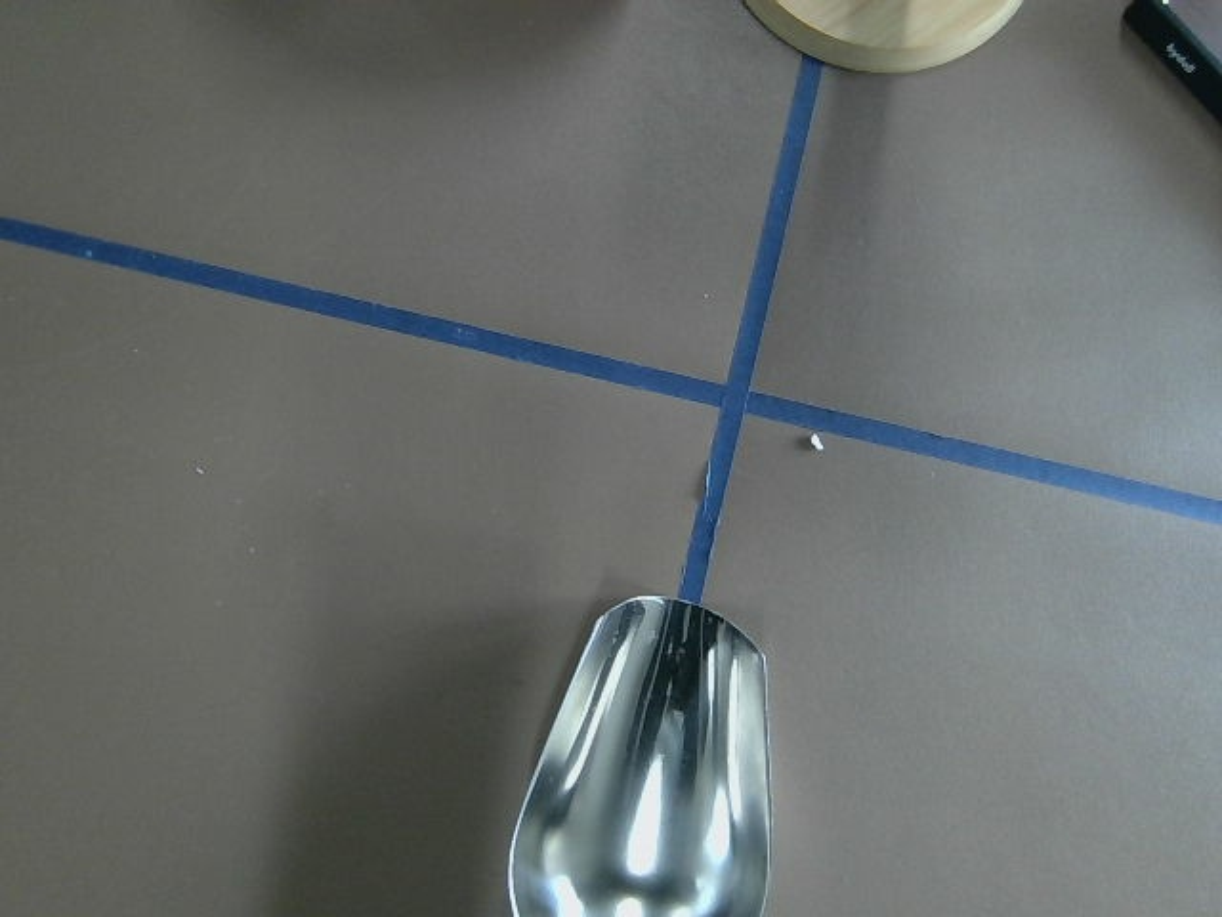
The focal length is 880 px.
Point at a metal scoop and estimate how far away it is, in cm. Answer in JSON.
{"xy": [646, 820], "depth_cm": 34.0}
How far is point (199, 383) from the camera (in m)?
0.379
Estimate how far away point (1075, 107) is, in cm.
39.8
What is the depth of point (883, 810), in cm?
36.8
